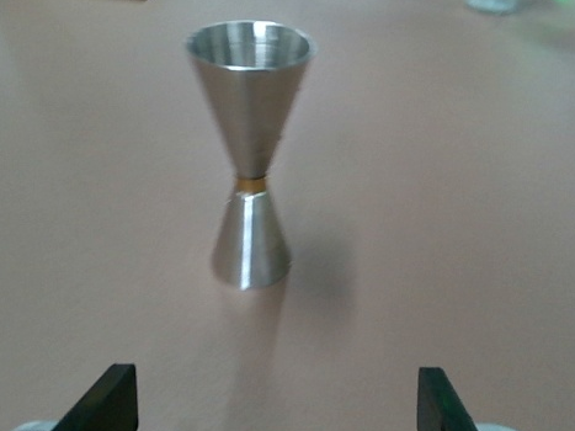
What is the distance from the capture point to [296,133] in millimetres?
351

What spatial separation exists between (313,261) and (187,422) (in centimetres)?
10.1

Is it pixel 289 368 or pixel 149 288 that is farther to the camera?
pixel 149 288

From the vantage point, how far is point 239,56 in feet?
0.62

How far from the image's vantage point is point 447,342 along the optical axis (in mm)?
217

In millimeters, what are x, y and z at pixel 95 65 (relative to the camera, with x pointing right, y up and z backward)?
(-169, 132, -421)

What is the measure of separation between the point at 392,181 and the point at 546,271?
10.6cm

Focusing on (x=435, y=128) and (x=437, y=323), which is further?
(x=435, y=128)

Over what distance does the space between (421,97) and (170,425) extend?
13.10 inches

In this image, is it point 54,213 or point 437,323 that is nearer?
point 437,323

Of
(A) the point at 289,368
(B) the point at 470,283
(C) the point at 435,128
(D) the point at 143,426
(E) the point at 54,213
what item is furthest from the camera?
(C) the point at 435,128

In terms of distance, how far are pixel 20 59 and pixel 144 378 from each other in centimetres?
35.2

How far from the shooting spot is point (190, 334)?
0.706 feet

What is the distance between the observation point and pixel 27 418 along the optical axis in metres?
0.18

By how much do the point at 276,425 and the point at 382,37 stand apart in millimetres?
450

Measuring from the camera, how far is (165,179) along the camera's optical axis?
30.0 cm

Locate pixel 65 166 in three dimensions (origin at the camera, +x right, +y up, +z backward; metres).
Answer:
(-0.139, 0.031, -0.305)

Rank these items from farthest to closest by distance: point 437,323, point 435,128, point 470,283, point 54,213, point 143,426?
1. point 435,128
2. point 54,213
3. point 470,283
4. point 437,323
5. point 143,426

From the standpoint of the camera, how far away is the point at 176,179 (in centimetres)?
30.1

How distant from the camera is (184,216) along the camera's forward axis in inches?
10.81

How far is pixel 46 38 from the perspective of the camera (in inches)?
18.13

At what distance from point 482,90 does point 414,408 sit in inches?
13.07

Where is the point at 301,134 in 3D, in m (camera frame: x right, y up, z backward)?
(0.010, 0.060, -0.350)
